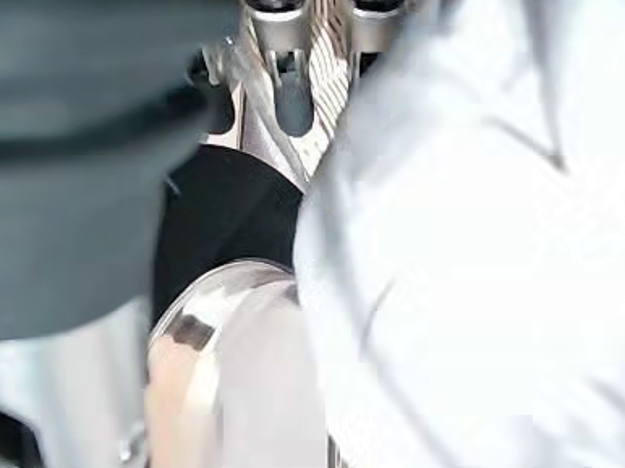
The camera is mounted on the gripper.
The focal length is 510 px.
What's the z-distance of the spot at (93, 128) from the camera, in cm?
Maybe 5.4 centimeters.

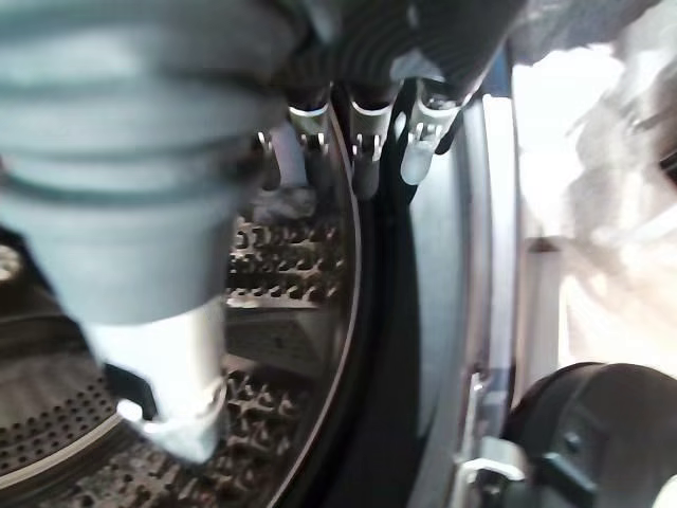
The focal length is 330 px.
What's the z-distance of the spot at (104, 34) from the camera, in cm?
Maybe 4.1 centimeters.

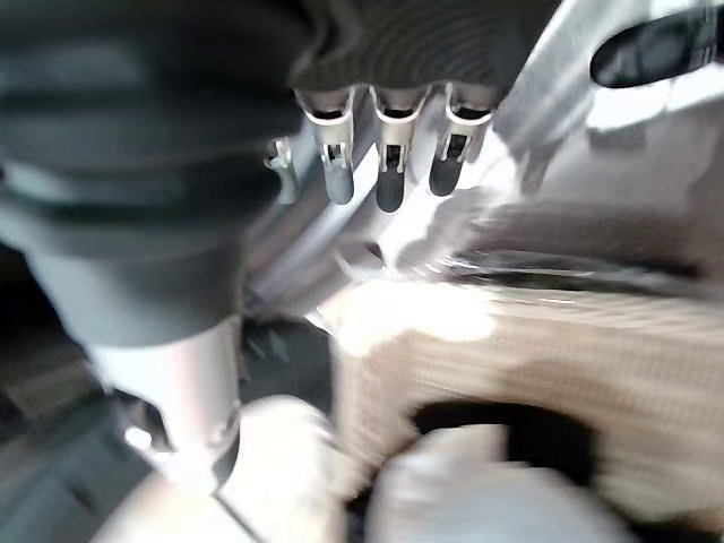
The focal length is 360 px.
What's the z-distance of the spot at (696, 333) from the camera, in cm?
Maybe 26.5 centimeters.

